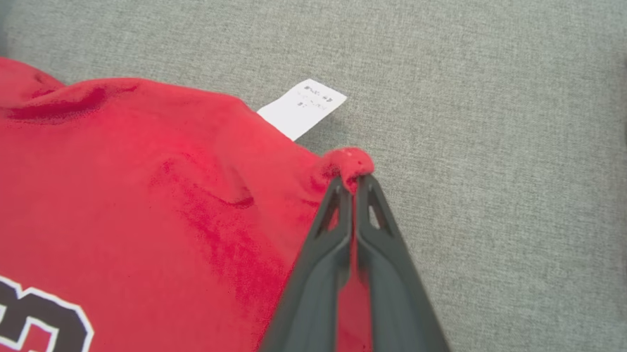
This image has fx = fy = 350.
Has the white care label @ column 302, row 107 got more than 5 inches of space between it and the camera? yes
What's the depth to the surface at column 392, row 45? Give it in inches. 7.5
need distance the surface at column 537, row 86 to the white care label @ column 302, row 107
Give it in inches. 5.1
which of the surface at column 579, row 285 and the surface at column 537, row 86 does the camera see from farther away surface at column 537, row 86
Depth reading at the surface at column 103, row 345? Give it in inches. 6.4
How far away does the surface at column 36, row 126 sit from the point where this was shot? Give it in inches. 7.5
